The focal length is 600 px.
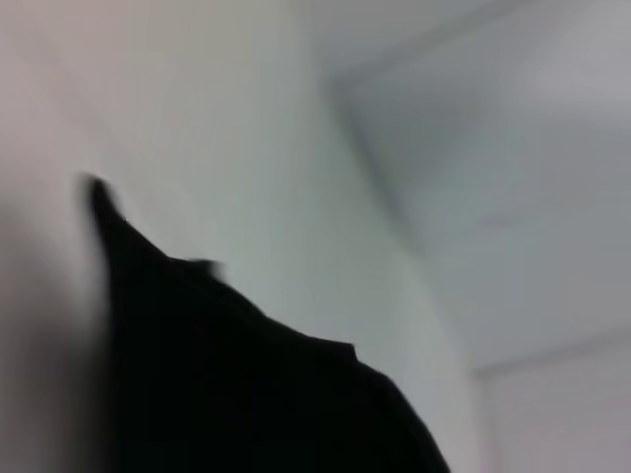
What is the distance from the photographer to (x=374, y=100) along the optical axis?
955mm

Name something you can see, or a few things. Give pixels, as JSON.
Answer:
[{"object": "dark cloth", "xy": [247, 404]}]

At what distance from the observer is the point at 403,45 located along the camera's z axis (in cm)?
90.3

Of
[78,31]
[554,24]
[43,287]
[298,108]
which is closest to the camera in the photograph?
[43,287]

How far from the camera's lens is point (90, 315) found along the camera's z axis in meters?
0.302

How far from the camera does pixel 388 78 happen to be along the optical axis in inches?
36.74

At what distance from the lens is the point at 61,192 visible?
0.316m

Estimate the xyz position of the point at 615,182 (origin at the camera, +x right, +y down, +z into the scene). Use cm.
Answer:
(50.8, -9.6, 100.5)

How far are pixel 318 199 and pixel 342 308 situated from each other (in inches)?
5.19

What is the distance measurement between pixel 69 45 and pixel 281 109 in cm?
33.0

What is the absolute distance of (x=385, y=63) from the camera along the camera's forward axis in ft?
3.020

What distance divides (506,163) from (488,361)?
18.45 inches

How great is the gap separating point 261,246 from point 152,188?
141 mm

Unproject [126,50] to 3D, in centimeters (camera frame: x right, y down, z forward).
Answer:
(-12.6, -13.1, 41.8)

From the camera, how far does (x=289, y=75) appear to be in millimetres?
739

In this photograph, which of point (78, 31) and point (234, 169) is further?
point (234, 169)

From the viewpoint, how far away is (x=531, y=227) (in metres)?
1.069

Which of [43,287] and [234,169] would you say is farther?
[234,169]
